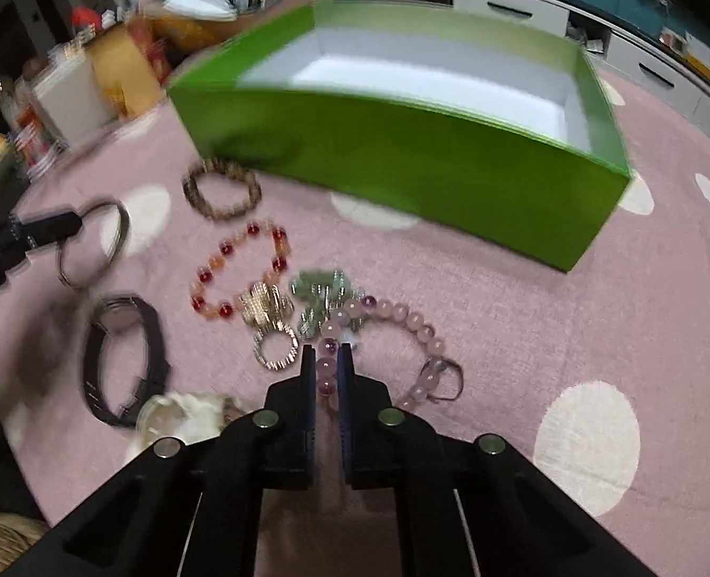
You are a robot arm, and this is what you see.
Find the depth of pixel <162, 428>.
That's 11.9 cm.
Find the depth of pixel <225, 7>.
That's 28.6 cm.
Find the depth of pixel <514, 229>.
That's 15.0 cm.
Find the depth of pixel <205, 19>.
That's 28.9 cm.
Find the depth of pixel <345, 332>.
That's 14.9 cm.
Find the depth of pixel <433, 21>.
That's 22.0 cm.
